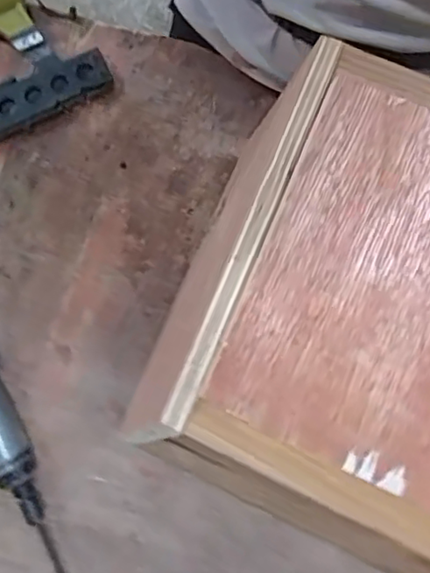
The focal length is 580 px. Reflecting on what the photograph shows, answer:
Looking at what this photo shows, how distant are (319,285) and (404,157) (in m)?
0.069

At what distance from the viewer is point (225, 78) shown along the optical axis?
1.921 feet

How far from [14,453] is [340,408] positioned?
1.225ft

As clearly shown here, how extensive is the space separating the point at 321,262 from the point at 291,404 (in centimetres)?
6.2

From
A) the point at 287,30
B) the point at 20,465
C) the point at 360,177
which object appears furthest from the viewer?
the point at 20,465

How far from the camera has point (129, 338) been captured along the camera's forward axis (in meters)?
0.587

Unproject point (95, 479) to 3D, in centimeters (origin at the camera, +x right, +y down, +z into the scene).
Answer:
(-11.5, 17.6, 59.1)

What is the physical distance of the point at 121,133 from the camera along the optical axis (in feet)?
1.895

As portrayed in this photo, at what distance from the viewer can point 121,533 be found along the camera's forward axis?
23.43 inches

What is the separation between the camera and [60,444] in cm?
58.4

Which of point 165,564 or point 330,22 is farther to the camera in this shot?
point 165,564

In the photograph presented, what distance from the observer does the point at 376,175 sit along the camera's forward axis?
0.267 m

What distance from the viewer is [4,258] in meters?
0.574

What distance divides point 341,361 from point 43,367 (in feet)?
1.254

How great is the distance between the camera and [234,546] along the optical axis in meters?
0.601

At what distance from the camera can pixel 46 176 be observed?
574 millimetres

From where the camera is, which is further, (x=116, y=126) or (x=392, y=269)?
(x=116, y=126)

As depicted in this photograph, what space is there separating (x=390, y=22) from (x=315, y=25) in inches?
1.58

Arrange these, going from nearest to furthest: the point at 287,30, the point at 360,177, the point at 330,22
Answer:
1. the point at 360,177
2. the point at 330,22
3. the point at 287,30

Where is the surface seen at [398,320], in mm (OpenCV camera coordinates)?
(77, 12, 272)

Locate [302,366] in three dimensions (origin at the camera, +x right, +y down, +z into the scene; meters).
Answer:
(0.036, 0.031, 0.270)
